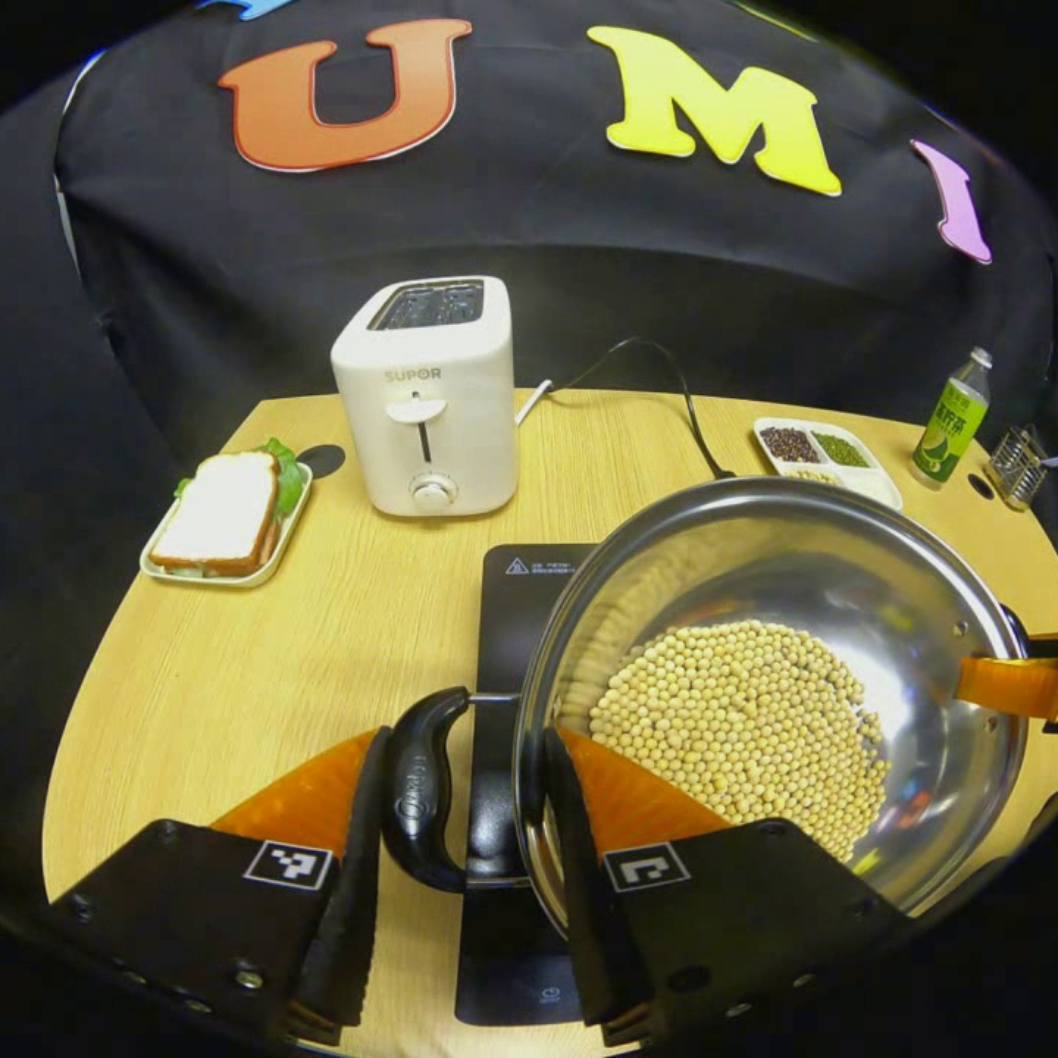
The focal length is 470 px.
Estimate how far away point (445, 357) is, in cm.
25.0
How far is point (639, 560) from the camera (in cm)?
18.0
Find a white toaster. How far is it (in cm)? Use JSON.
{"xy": [425, 343], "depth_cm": 25.5}
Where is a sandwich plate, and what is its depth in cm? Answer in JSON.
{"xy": [256, 578], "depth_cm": 30.4}
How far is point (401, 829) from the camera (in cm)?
9.7
